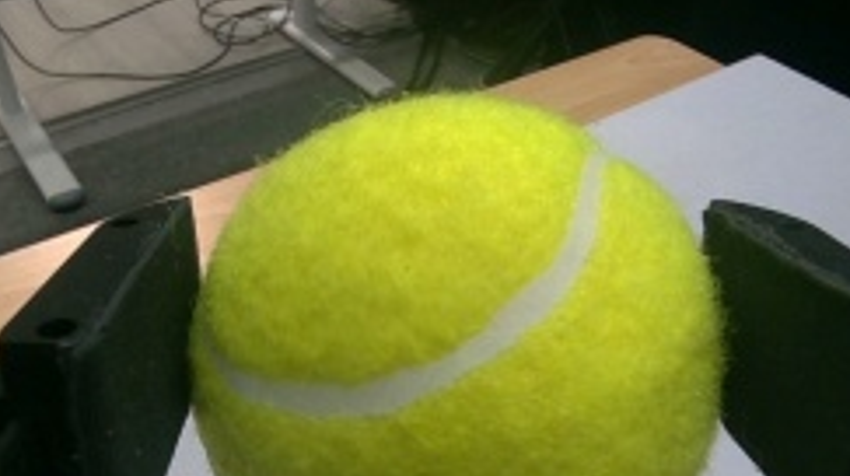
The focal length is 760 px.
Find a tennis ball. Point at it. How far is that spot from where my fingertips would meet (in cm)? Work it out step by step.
Where the fingertips would meet: pixel (432, 286), depth: about 10.8 cm
Tennis ball: pixel (456, 355), depth: about 6.4 cm
Ahead = object depth - fingertip depth = 6.4 - 10.8 = -4.4 cm
Right of the fingertips: about 0.0 cm
Down from the fingertips: about 0.8 cm
Distance = sqrt(ahead^2 + right^2 + down^2) = sqrt((-4.4)^2 + 0.0^2 + 0.8^2) = 4.5 cm
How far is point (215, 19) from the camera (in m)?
2.193
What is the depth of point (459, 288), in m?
0.065
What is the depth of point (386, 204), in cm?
6.9
